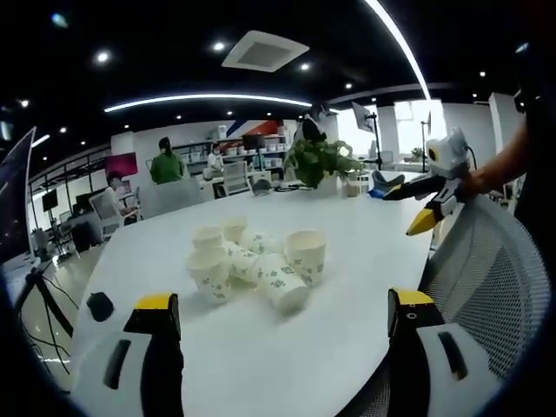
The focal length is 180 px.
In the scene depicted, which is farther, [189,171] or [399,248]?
[189,171]

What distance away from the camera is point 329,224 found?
22.24 inches

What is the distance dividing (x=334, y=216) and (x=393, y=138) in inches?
224.49

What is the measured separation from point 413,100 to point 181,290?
6415 mm

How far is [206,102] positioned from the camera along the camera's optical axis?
4134mm

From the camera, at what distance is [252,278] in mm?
301

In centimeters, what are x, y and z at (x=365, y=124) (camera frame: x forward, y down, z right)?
(200.6, -107.0, 106.7)

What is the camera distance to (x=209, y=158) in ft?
13.15

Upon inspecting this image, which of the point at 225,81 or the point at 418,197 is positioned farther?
the point at 225,81

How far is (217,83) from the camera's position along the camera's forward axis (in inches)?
123.31

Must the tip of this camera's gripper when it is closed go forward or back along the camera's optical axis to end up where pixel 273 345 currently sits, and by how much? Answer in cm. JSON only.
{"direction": "forward", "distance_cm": 6.3}

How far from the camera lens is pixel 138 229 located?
728 mm

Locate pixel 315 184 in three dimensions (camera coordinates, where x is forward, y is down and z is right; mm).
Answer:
(921, -120, 172)

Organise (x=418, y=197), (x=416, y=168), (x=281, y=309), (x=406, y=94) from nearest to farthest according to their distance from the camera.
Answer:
(x=281, y=309) → (x=418, y=197) → (x=416, y=168) → (x=406, y=94)

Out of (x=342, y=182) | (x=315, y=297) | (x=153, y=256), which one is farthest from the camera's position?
(x=342, y=182)

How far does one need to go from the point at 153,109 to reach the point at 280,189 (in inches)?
181.69

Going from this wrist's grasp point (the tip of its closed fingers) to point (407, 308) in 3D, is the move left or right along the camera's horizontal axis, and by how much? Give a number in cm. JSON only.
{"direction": "right", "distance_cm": 6.8}

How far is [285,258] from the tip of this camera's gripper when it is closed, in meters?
0.18

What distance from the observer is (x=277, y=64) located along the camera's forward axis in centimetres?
230.7

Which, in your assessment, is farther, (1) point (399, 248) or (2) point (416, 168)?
(2) point (416, 168)

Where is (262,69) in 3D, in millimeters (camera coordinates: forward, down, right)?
(2401, -2316, -323)

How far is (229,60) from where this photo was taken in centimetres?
196.8

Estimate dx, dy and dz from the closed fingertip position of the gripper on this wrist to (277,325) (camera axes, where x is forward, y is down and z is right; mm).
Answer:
(97, 115, -4)

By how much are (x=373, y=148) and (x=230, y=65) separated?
2445 mm

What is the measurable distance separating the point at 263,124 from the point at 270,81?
2.78 m

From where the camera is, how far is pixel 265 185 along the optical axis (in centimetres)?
116.0

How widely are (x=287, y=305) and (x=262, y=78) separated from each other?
14.490 ft
